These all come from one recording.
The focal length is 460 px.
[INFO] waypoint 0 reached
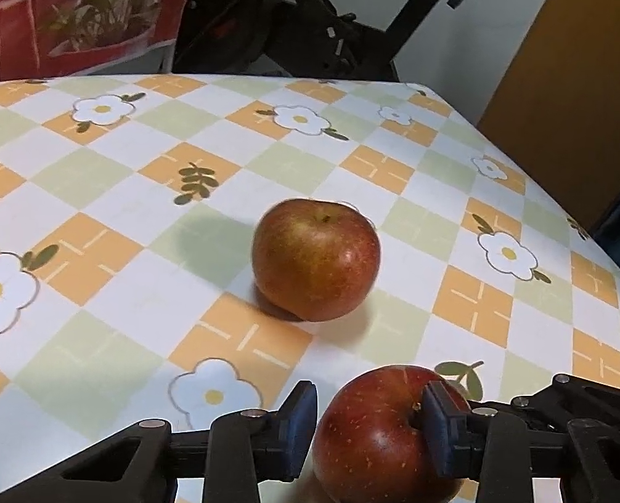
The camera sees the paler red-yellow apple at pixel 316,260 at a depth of 21 centimetres.
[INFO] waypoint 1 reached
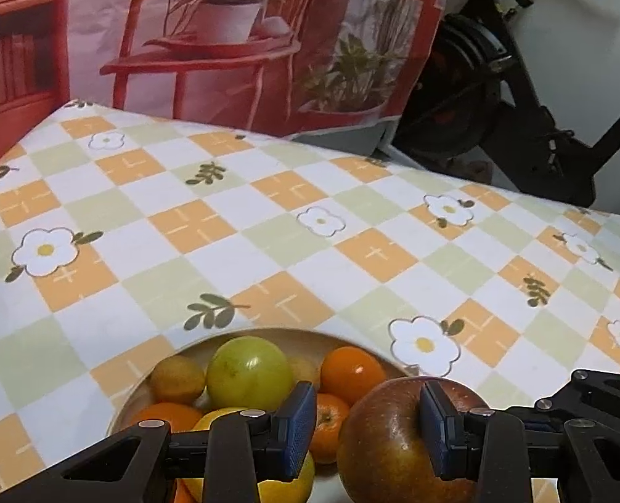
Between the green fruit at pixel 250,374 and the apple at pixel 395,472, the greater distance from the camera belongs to the green fruit.
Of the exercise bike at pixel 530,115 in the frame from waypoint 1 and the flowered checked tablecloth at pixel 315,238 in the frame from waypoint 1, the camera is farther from the exercise bike.
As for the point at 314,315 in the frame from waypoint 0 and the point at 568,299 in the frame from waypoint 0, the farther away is the point at 568,299 in the frame from waypoint 0.
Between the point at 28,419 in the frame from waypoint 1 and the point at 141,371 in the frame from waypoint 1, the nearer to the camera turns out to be the point at 28,419 in the frame from waypoint 1.
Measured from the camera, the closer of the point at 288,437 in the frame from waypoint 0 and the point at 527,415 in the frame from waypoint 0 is the point at 288,437 in the frame from waypoint 0.
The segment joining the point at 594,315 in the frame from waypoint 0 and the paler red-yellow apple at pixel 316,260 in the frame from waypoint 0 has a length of 26 centimetres.
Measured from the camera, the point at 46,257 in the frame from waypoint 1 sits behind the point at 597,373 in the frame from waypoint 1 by 13 centimetres.
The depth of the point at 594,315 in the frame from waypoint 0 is 33 centimetres.
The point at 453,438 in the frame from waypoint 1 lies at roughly 10 centimetres from the camera.
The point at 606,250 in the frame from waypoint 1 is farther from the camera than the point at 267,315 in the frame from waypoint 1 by 19 centimetres.
